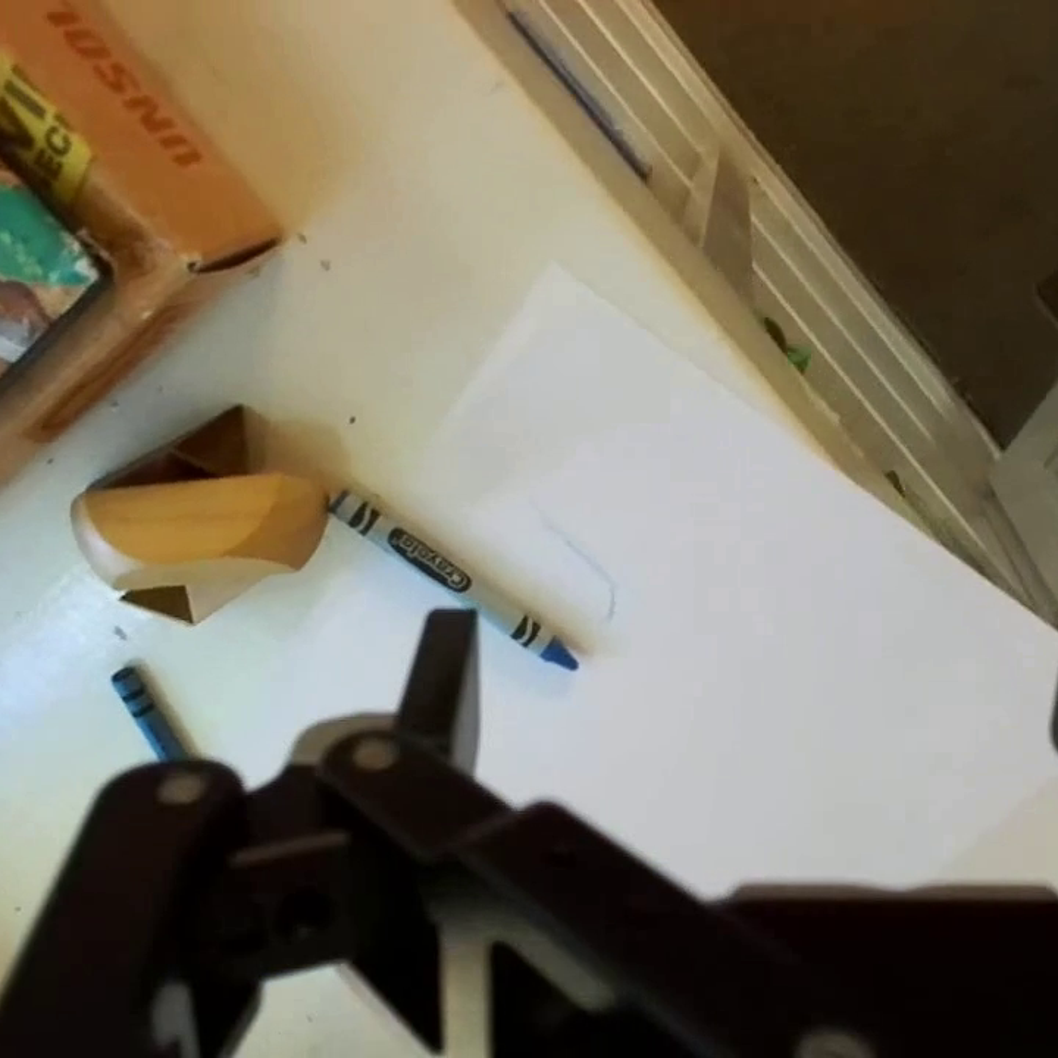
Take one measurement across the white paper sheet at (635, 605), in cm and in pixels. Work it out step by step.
Real span ≈ 21.1 cm
Opposite edges: (428, 457), (969, 844)
Span in the image = sqrt((969 - 428)^2 + (844 - 457)^2) = 665 px
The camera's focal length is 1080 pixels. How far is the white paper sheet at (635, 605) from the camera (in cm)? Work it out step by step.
Distance = focal length * real span / span in the image = 1080 * 21.1 / 665 = 34.3 cm
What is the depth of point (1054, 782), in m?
0.331
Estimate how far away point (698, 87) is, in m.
1.212
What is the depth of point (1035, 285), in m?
1.291
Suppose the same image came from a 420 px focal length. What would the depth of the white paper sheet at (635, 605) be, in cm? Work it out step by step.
Distance = focal length * real span / span in the image = 420 * 21.1 / 665 = 13.3 cm
